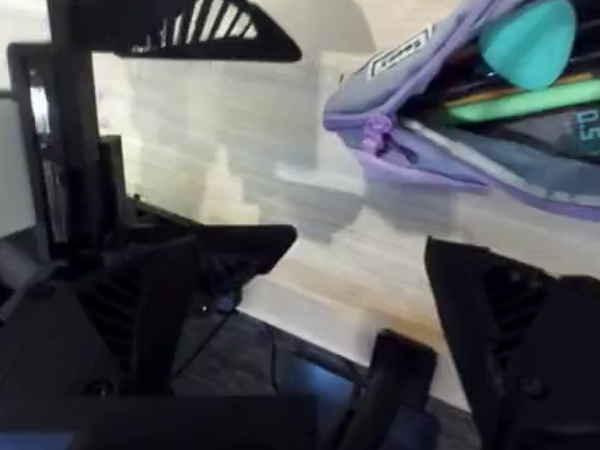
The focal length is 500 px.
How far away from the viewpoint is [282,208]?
383mm

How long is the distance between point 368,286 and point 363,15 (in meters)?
0.187

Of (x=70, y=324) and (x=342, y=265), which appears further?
(x=342, y=265)

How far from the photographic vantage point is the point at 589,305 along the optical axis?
0.128 metres

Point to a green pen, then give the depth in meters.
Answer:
(554, 97), 0.230 meters

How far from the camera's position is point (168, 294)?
15.7 cm

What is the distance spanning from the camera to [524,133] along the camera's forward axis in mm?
248

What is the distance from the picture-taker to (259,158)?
1.240 feet

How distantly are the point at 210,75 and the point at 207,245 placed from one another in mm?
165

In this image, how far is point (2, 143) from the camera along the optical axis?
20.9 cm

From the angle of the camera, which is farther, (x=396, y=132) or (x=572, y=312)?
(x=396, y=132)

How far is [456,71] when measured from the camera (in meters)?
0.253

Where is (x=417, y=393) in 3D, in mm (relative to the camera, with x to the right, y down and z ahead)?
(83, 120, 355)

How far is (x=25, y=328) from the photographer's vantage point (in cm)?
12.5

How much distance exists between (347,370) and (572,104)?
25.8cm

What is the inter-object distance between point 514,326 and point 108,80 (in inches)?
15.72

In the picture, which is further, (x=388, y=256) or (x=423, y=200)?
(x=388, y=256)

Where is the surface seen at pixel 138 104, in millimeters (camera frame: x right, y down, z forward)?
(-136, -102, 419)
